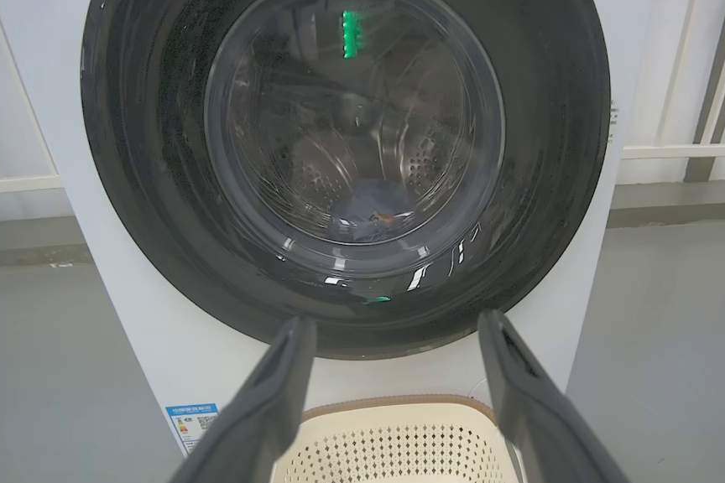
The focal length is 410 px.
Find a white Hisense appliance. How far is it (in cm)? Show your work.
Position in the image: (332, 123)
Endpoints: (69, 197), (611, 197)
Apparent size = 611 - 69 = 542 px
Real size ~ 55.8 cm
Distance = focal length * real size / apparent size = 410 * 55.8 / 542 = 42.2 cm
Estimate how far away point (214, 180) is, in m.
0.402
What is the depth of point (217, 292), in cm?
42.1
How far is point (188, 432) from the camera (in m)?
0.547
